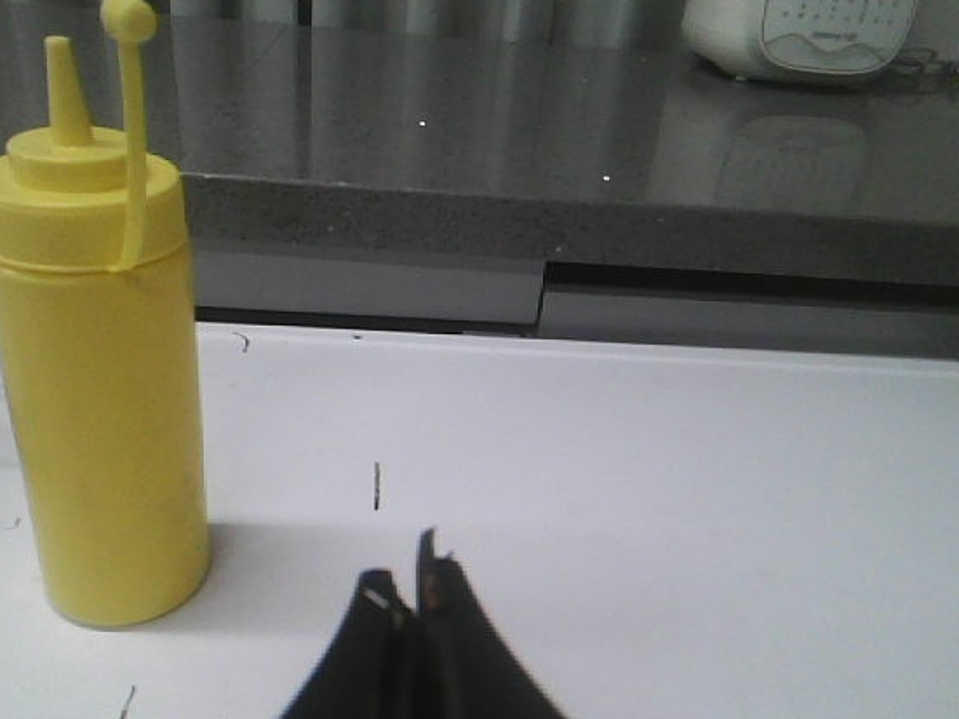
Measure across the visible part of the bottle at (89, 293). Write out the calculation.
Physical span: about 19.8 cm
Edges: (57, 38), (131, 625)
Apparent span = sqrt((131 - 57)^2 + (625 - 38)^2) = 592 px
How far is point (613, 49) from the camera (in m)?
1.01
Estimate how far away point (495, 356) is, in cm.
52.6
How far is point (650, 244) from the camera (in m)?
0.51
